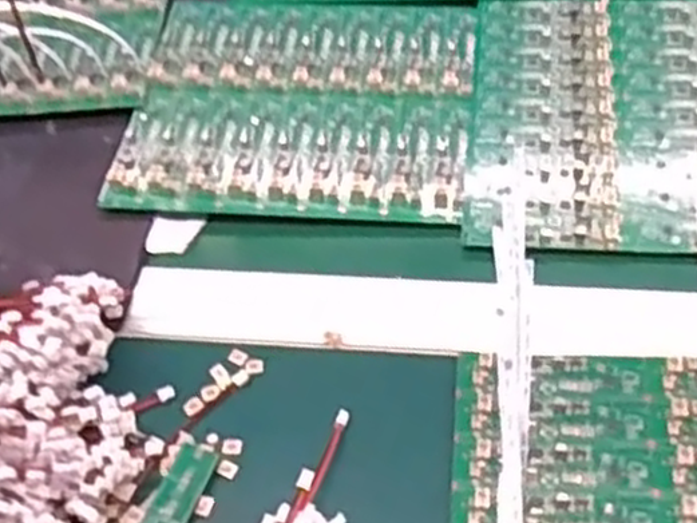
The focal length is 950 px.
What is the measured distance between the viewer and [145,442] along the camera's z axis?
0.43 m

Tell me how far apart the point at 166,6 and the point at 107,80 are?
7.7 cm

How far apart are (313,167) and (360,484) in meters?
0.18

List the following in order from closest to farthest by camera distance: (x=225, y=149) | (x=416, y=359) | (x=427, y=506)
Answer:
1. (x=427, y=506)
2. (x=416, y=359)
3. (x=225, y=149)

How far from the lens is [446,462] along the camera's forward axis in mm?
412

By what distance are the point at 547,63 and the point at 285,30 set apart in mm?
162

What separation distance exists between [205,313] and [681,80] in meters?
0.29

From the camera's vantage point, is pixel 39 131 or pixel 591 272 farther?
pixel 39 131

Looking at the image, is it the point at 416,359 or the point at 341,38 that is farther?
the point at 341,38

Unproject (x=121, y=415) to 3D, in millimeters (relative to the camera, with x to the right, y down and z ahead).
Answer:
(-102, 69, 434)

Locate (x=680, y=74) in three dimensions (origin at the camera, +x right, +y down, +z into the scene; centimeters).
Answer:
(18.8, -10.6, 53.0)

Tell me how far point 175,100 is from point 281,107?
0.209 feet

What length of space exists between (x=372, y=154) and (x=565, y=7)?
0.16 meters

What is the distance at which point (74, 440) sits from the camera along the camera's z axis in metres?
0.42

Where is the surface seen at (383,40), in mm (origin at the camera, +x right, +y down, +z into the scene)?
(21, -134, 575)

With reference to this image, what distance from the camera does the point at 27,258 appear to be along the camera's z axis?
502 millimetres

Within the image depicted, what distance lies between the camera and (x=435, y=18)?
586 mm

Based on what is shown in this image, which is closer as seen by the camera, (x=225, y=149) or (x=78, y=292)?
(x=78, y=292)

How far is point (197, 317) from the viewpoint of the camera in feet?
1.56

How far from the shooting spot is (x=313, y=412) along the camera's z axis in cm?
43.5

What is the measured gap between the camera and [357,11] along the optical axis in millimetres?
594

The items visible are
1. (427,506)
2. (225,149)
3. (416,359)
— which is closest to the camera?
(427,506)

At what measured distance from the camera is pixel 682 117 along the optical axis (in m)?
0.51
